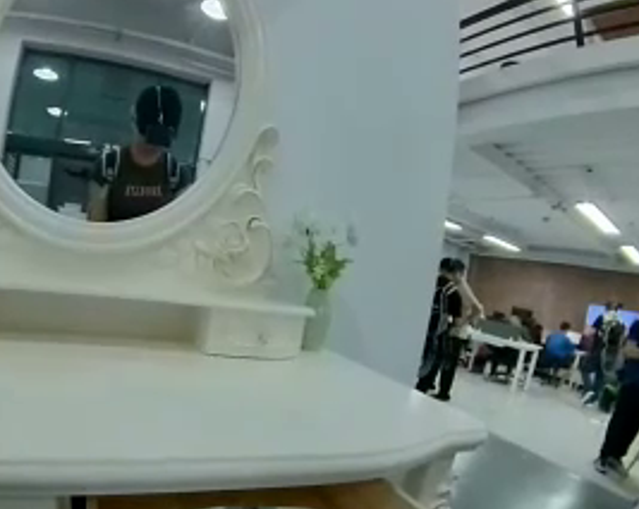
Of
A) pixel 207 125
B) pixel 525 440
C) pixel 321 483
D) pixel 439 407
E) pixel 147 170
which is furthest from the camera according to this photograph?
pixel 525 440

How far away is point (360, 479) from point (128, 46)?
2.495 feet

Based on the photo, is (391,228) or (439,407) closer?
(439,407)

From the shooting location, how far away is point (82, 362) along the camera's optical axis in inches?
14.50

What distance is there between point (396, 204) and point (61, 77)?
0.773m

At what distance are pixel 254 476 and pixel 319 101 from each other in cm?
73.9

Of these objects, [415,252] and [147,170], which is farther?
[415,252]

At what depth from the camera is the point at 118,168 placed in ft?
1.869

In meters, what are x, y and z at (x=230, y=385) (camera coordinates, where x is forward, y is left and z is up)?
(0.402, 0.104, -0.158)

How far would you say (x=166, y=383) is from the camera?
366 millimetres

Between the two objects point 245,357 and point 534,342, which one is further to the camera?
point 534,342

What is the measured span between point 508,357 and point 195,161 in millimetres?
5711

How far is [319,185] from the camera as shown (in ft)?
2.559

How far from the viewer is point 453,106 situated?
107.9 cm

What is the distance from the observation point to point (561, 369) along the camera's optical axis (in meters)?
5.014

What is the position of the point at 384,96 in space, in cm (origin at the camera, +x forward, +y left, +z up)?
(89.7, -16.5, 39.1)

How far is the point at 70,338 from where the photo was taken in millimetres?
456

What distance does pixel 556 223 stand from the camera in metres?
4.602

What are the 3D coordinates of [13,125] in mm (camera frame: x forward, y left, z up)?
(462, 487, 243)

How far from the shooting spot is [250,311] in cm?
54.5

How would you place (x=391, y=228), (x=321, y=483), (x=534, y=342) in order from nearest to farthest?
(x=321, y=483) → (x=391, y=228) → (x=534, y=342)

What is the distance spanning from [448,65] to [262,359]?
1.026 metres

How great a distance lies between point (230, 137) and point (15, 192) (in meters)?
0.382
